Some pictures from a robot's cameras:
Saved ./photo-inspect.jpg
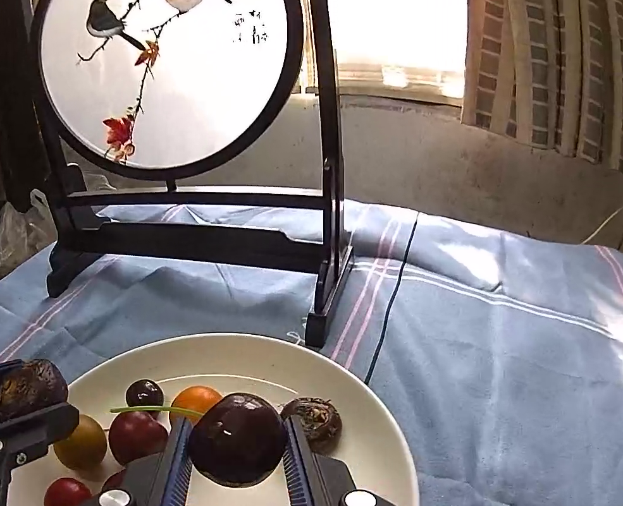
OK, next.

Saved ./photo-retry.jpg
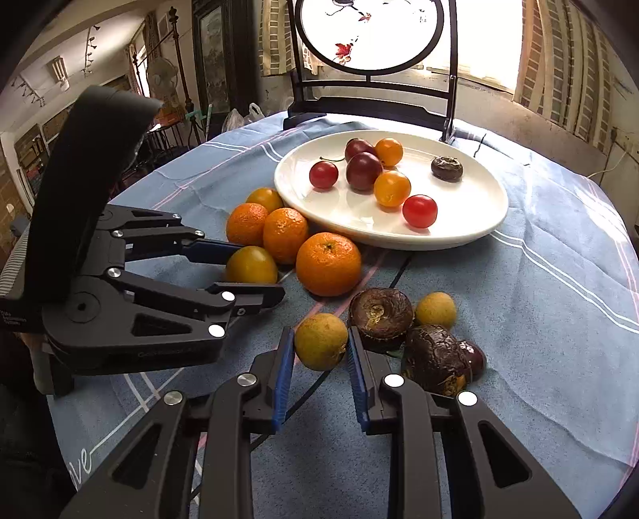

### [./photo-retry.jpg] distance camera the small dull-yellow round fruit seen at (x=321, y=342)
About 0.107 m

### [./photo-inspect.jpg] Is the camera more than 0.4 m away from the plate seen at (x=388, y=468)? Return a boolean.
False

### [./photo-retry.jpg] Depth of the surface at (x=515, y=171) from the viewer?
About 0.307 m

